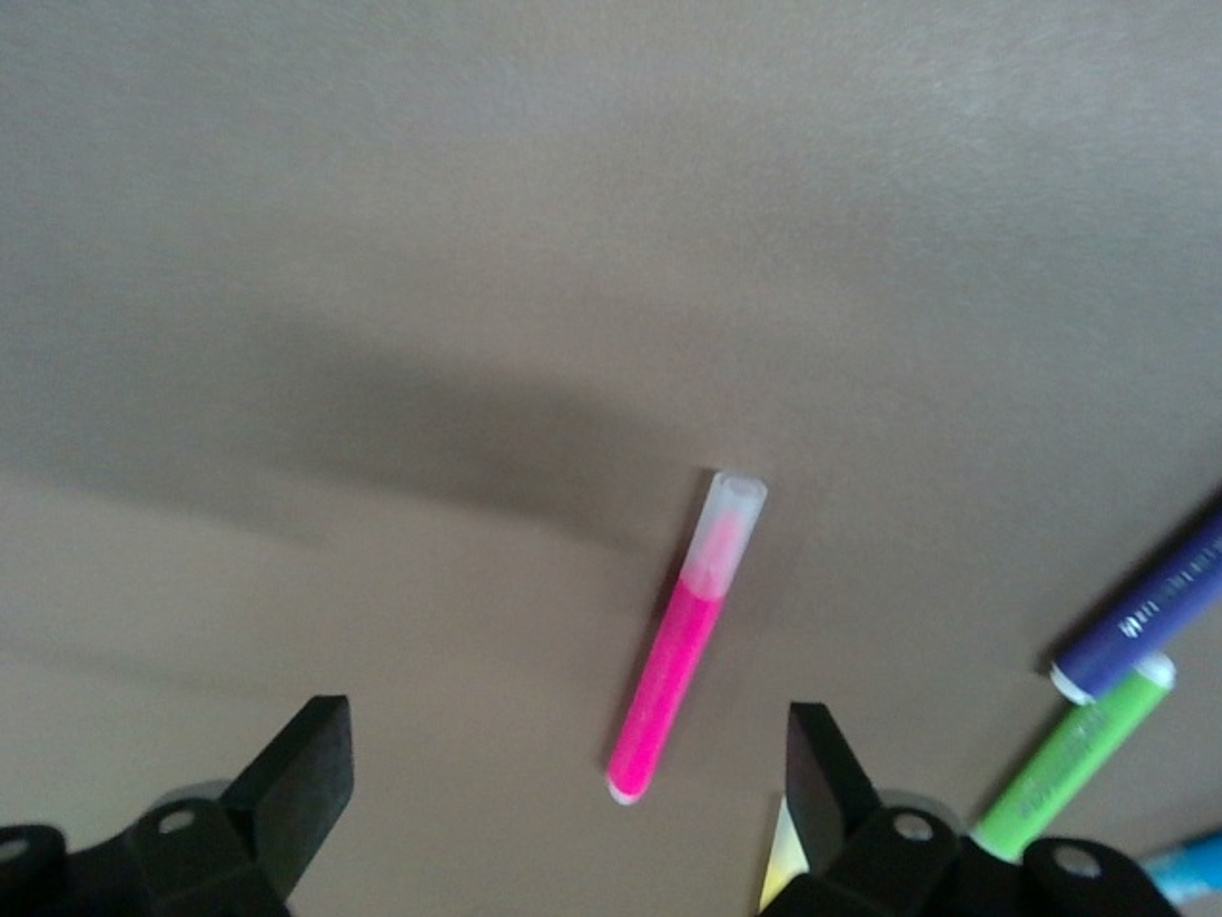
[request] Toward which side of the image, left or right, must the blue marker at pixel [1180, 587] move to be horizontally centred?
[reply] left
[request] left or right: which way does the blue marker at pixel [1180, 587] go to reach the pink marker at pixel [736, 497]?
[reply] left
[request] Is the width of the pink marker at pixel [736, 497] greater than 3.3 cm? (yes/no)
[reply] no
